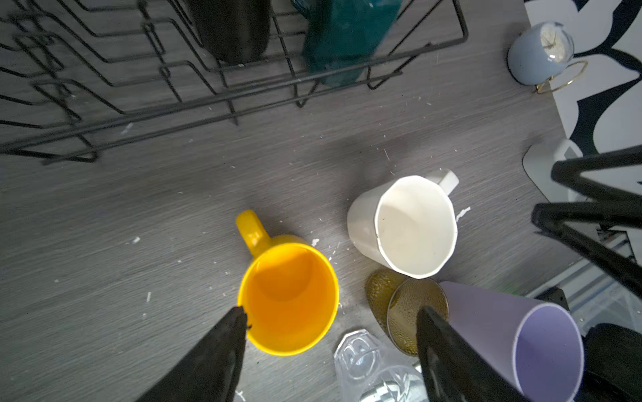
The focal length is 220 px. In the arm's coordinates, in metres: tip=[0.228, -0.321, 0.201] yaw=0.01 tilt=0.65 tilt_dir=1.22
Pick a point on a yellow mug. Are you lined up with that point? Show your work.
Yellow mug: at (288, 272)
Where the gripper would land if lowered vertically: (287, 260)
Offset right in the picture: about 0.001 m
Offset up in the picture: about -0.013 m
Picture right, in the arm's axes = (cos(yaw), sin(yaw)) = (cos(0.01), sin(0.01)) = (1.000, 0.010)
Picture up, in the arm's axes = (-sin(yaw), cos(yaw)) = (-0.010, 1.000)
Move = offset right * picture right + offset up * picture up = 0.001 * (1.000, 0.010) + (-0.013) * (-0.010, 1.000) = (0.001, -0.013) m
Target = tip + move = (0.228, -0.321) + (0.001, -0.013) = (0.229, -0.334) m
Distance to move = sqrt(0.001^2 + (-0.013)^2) = 0.013 m
Lined up (within 0.02 m)? 0.013 < 0.02, so yes
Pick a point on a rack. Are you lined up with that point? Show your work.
Rack: at (85, 112)
Where the gripper would land if lowered vertically: (287, 260)
Offset right in the picture: about -0.213 m
Offset up in the picture: about 0.149 m
Picture right, in the arm's axes = (cos(yaw), sin(yaw)) = (cos(0.01), sin(0.01)) = (1.000, 0.010)
Picture up, in the arm's axes = (-sin(yaw), cos(yaw)) = (-0.010, 1.000)
Move = offset right * picture right + offset up * picture up = -0.213 * (1.000, 0.010) + 0.149 * (-0.010, 1.000) = (-0.214, 0.147) m
Target = tip + move = (0.228, -0.321) + (-0.214, 0.147) = (0.014, -0.174) m
Distance to move = sqrt((-0.214)^2 + 0.147^2) = 0.260 m
Lined up (within 0.02 m)? 0.260 >= 0.02, so no
